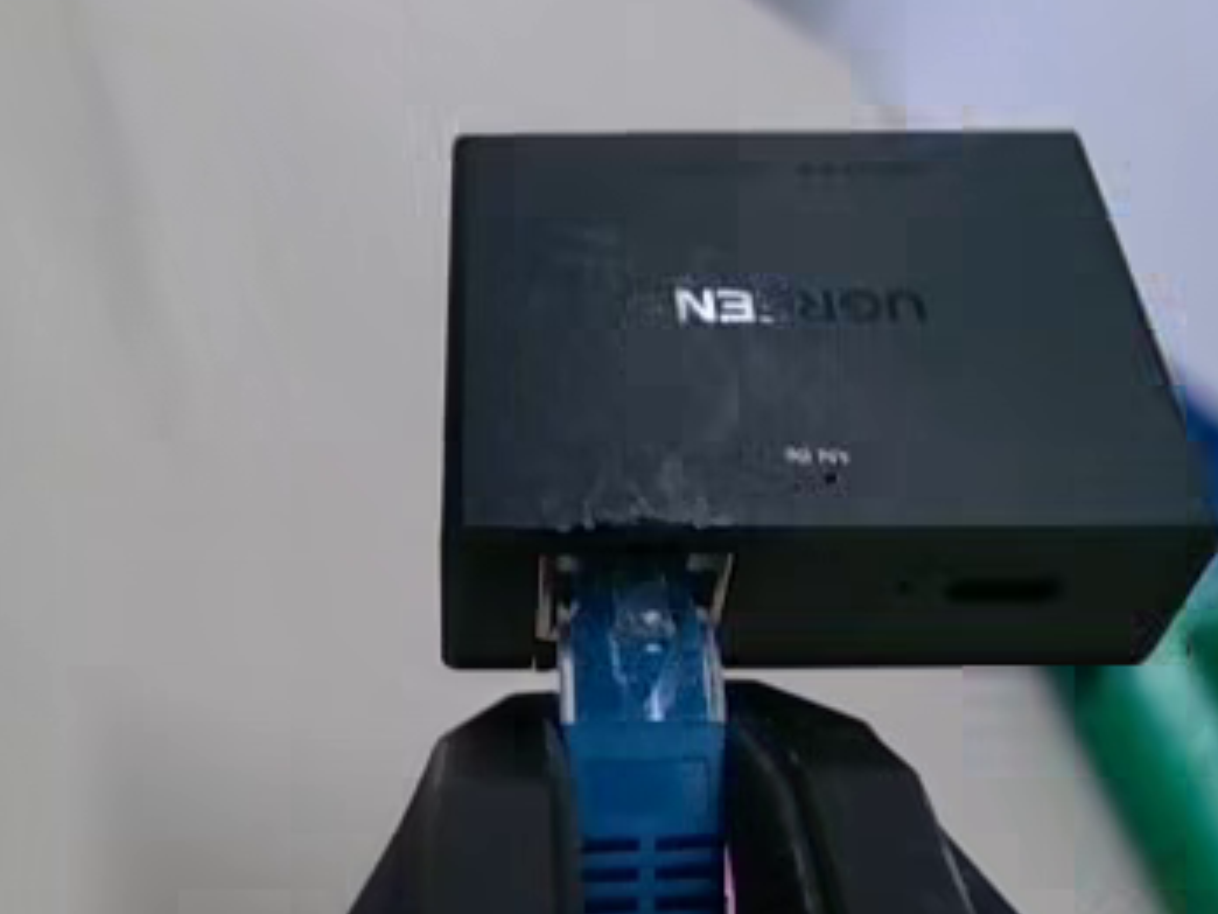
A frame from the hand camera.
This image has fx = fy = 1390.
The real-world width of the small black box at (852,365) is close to 5.3cm.
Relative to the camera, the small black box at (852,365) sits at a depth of 10.0cm.
